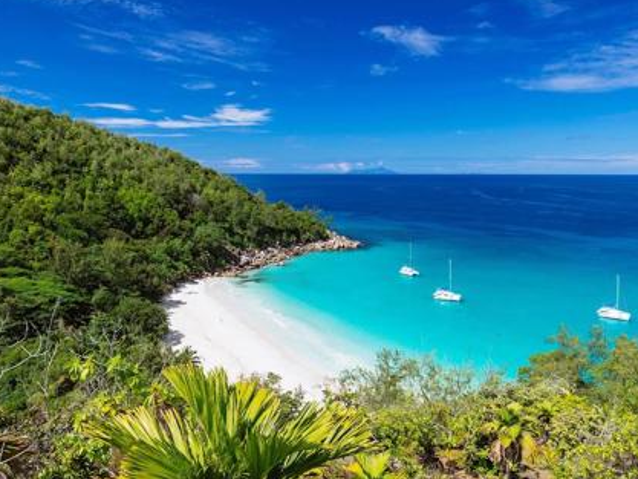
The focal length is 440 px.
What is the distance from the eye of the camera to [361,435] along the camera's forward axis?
12.3ft

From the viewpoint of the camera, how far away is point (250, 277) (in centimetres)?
3863

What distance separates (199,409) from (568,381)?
15.6m

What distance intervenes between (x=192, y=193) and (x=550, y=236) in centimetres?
4998

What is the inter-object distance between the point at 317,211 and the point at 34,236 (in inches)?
1303

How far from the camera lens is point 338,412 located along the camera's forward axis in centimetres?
451

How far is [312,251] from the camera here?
162 ft

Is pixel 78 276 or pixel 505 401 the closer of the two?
pixel 505 401

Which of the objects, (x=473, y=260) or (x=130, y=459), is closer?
(x=130, y=459)

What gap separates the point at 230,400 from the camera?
3.60 metres

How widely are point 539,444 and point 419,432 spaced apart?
267cm

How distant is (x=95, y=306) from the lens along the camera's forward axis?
24368 mm

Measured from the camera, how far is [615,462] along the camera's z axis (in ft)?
26.0

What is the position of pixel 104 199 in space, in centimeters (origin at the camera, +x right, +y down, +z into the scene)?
(-1792, -319, 4006)

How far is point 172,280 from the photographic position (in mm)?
34457

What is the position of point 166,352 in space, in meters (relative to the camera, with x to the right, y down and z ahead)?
(-6.28, 4.81, 19.00)

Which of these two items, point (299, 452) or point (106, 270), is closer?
point (299, 452)

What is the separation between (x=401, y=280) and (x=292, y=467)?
3619cm

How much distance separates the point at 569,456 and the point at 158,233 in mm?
38310

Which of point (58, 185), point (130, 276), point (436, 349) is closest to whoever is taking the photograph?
point (436, 349)

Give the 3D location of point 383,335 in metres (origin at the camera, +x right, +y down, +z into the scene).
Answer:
(3.99, 5.90, 26.09)

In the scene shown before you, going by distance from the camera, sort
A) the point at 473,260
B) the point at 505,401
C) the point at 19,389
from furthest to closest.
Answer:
the point at 473,260, the point at 19,389, the point at 505,401

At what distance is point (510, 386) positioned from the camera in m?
12.7
